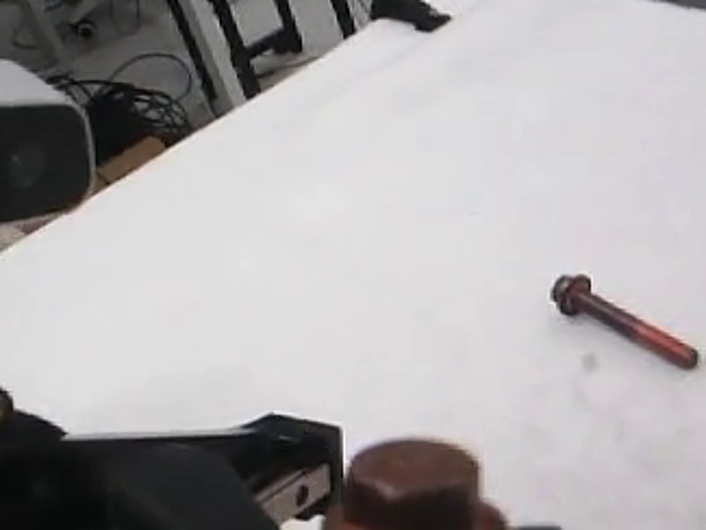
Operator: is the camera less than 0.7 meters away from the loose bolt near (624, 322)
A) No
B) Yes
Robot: B
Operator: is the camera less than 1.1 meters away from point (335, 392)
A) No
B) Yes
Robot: B
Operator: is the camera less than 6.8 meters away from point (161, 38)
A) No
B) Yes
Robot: B
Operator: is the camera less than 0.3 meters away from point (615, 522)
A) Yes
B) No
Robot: B
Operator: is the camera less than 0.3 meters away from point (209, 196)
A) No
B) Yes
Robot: A
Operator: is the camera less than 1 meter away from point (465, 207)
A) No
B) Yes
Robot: B
